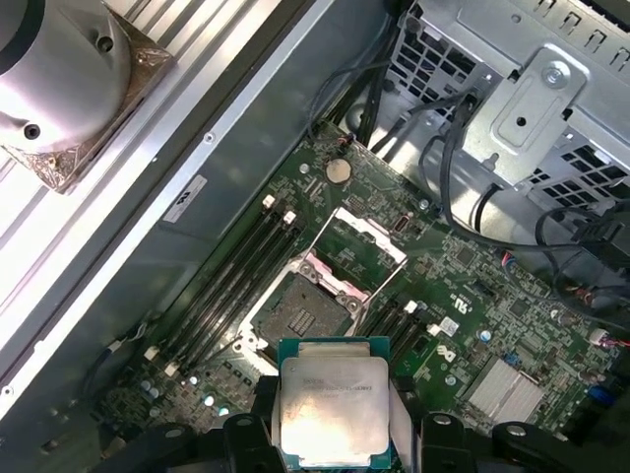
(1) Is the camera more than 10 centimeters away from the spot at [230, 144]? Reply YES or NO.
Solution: YES
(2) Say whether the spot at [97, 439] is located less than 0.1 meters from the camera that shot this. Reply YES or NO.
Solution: NO
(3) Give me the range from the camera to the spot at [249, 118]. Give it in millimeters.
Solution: Approximately 187 millimeters
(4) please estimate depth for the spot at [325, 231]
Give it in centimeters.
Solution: Approximately 31.5 centimeters
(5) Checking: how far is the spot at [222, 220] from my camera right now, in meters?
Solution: Approximately 0.290 meters
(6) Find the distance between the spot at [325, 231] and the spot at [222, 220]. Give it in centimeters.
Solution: Approximately 8.1 centimeters
